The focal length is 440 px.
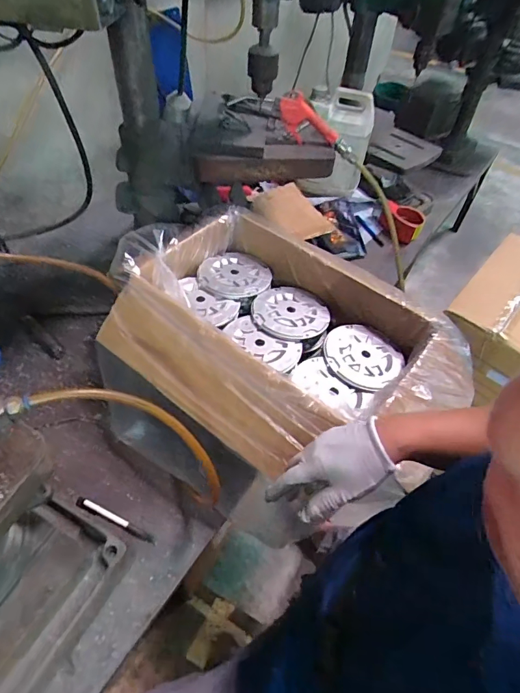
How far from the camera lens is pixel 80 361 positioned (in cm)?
85.1

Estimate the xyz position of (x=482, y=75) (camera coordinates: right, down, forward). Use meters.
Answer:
(0.791, -0.962, 1.547)

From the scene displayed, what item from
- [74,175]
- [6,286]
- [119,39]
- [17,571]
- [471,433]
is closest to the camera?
[471,433]

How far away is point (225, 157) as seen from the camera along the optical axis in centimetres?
78.0

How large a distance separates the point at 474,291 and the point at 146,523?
90.4 cm

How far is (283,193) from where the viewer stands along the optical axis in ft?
3.545

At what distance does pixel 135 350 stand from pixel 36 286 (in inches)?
15.58

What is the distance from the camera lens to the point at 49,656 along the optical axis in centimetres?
54.3

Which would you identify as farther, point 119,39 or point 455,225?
point 455,225

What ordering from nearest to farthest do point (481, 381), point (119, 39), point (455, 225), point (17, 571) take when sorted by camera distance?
point (17, 571), point (119, 39), point (481, 381), point (455, 225)

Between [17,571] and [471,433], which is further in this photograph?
[17,571]

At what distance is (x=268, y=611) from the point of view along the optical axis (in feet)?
3.978

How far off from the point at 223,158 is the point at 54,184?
72.7 cm

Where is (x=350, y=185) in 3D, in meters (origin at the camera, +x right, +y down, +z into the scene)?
(0.250, -0.444, 1.202)

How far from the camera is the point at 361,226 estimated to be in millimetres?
1144

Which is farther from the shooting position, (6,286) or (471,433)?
(6,286)

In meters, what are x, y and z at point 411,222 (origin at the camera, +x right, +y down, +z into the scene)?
(0.393, -0.321, 1.128)

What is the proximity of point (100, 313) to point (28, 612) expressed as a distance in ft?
1.813

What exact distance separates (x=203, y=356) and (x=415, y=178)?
4.259 ft

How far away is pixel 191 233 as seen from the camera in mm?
818

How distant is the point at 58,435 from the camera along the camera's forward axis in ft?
2.398

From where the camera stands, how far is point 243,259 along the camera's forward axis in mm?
843

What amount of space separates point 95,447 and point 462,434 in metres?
0.564
